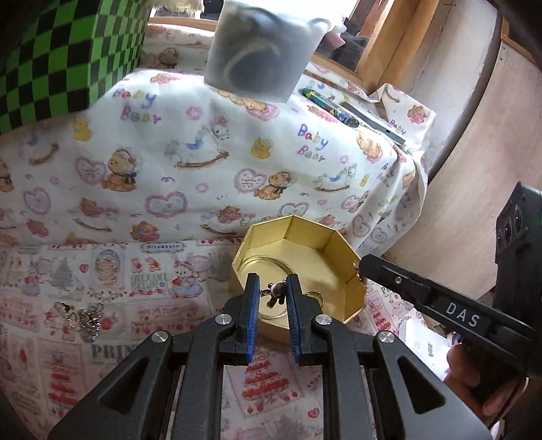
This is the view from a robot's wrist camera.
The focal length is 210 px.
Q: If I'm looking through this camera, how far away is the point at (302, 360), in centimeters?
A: 6.6
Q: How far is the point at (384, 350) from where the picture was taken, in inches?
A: 2.2
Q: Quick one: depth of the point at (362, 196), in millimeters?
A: 247
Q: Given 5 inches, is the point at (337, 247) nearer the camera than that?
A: No
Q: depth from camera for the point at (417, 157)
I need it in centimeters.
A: 22.5
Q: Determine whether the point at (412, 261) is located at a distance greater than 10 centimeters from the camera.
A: Yes
